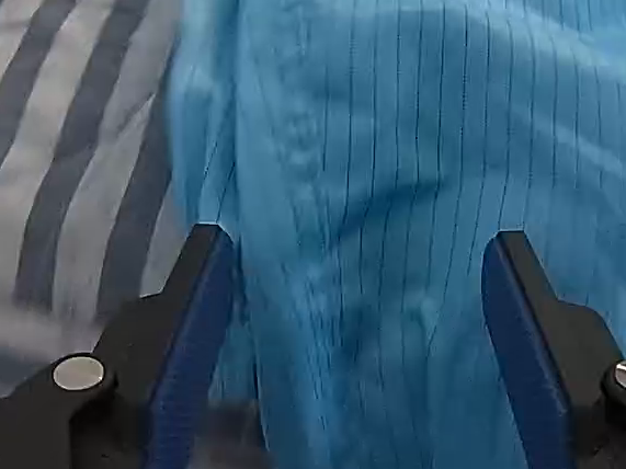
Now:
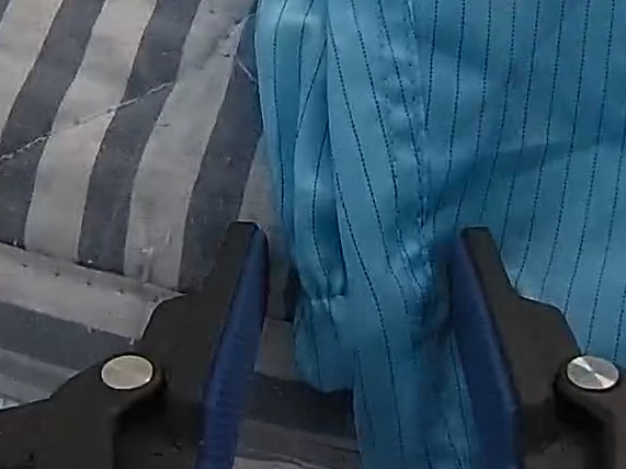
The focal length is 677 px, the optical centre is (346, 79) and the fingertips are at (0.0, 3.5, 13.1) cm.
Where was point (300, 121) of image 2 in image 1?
[204, 174]
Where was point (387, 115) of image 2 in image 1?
[287, 159]
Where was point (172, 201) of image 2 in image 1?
[91, 249]
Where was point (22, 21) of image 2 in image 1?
out of view
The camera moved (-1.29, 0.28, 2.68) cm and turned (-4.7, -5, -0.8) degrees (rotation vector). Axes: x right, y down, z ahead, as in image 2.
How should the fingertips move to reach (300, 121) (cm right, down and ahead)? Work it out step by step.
In image 1: (204, 174)
Lens distortion: too large to triangulate
Depth by eye ~ 12.8 cm
Right of the camera = (x - centre x) * depth / focal length = (300 - 346) * 12.8 / 677 = -0.9 cm
Down from the camera = (y - centre y) * depth / focal length = (121 - 79) * 12.8 / 677 = 0.8 cm
From the fingertips = (right, down, depth) - fingertips = (-0.9, 0.8, 12.8) - (0.0, 3.5, 13.1) = (-0.9, -2.7, -0.3) cm
If I closed now, would that point be between the fingertips? no
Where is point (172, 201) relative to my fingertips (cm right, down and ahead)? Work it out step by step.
In image 1: (91, 249)
Lens distortion: too large to triangulate
Depth by eye ~ 12.9 cm
Right of the camera = (x - centre x) * depth / focal length = (172 - 346) * 12.9 / 677 = -3.3 cm
Down from the camera = (y - centre y) * depth / focal length = (201 - 79) * 12.9 / 677 = 2.3 cm
From the fingertips = (right, down, depth) - fingertips = (-3.3, 2.3, 12.9) - (0.0, 3.5, 13.1) = (-3.3, -1.2, -0.2) cm
If I closed now, would that point be between the fingertips? maybe
